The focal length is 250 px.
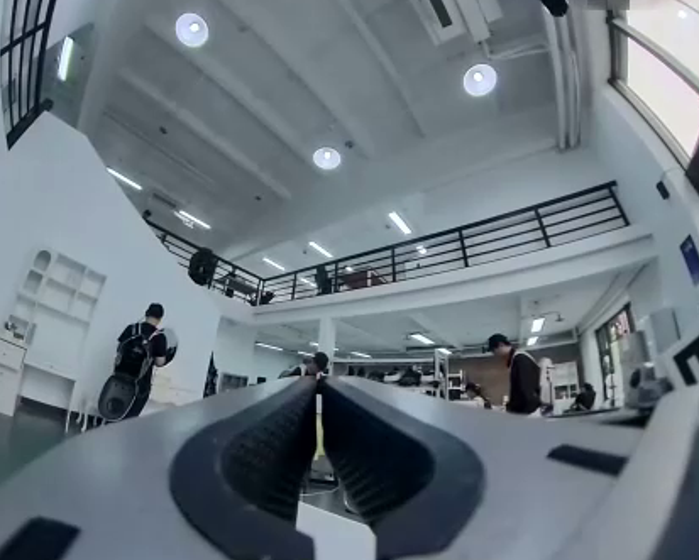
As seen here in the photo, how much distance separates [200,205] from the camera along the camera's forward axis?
701.8cm

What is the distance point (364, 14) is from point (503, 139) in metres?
3.384

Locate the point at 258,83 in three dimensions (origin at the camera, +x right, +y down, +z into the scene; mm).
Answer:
(-1711, -3857, 3908)

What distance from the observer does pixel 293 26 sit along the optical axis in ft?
9.697

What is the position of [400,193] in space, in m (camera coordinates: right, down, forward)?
(1.095, -1.783, 5.142)

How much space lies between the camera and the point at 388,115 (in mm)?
4623

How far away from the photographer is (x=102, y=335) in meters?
2.292

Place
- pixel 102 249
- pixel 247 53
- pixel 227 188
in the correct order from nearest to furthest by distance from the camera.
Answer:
pixel 102 249 → pixel 247 53 → pixel 227 188

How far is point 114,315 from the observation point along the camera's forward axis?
246.4 centimetres

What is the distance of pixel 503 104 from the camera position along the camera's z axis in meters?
4.052

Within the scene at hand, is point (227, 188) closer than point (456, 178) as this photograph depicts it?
No

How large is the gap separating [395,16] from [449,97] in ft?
6.021

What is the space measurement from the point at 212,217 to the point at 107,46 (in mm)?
5862

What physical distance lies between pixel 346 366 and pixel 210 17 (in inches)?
274.22

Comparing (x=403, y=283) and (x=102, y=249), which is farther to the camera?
(x=403, y=283)

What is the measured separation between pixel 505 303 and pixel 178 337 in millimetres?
5037

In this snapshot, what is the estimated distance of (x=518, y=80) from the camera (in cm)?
354.6

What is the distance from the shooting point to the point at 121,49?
2401mm

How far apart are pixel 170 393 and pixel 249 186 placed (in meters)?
5.544

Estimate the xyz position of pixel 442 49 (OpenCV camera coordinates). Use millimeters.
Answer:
(1738, -3806, 3250)

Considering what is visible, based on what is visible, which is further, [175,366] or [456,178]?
[456,178]

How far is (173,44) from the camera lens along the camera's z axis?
9.281ft

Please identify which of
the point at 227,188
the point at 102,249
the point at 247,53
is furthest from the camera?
the point at 227,188
